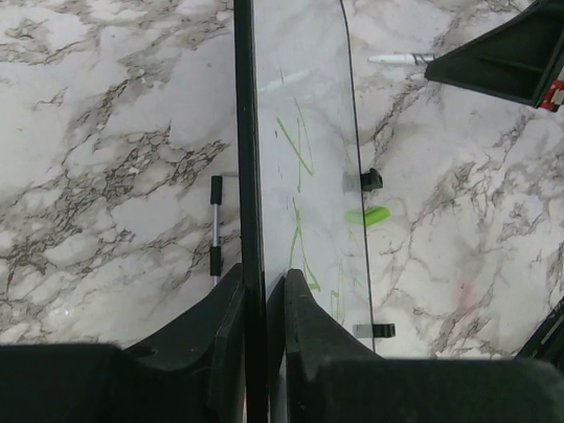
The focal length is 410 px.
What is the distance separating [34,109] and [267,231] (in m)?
0.31

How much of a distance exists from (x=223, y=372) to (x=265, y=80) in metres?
0.10

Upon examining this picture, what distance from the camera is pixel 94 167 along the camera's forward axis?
350 mm

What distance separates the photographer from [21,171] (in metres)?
0.33

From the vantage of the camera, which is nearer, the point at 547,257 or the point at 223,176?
the point at 223,176

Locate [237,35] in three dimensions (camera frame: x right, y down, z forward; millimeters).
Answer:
(-15, -58, 136)

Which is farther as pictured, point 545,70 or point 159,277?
point 159,277

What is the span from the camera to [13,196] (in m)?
0.32

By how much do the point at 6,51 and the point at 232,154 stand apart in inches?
8.12

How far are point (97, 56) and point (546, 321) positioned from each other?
22.74 inches

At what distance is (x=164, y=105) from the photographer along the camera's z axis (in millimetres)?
383

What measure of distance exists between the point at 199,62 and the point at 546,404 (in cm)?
41.8

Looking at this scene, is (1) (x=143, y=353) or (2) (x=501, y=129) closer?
(1) (x=143, y=353)

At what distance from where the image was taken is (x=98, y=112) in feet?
1.18

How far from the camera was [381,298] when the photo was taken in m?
0.42

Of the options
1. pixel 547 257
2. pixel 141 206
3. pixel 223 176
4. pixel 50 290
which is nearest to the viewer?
pixel 50 290

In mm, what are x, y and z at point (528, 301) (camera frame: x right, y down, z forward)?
(301, 109, 492)

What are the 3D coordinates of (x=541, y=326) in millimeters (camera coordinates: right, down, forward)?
(317, 140, 491)

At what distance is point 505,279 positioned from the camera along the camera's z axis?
485 millimetres

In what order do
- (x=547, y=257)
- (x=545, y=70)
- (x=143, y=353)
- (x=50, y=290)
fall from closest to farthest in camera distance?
(x=143, y=353) < (x=545, y=70) < (x=50, y=290) < (x=547, y=257)

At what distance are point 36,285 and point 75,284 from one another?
0.093ft

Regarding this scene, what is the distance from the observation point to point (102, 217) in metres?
0.34

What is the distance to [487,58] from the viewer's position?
0.30 meters
